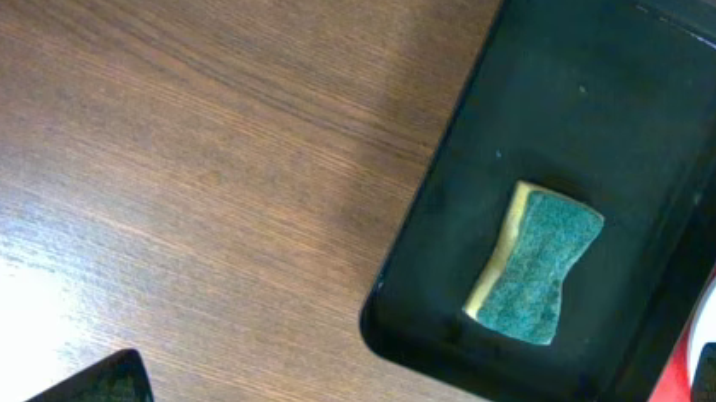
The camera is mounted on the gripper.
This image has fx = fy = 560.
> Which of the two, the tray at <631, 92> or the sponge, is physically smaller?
The sponge.
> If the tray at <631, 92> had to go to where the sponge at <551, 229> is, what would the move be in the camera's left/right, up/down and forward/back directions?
Left by 58 mm, down by 87 mm, back by 24 mm.
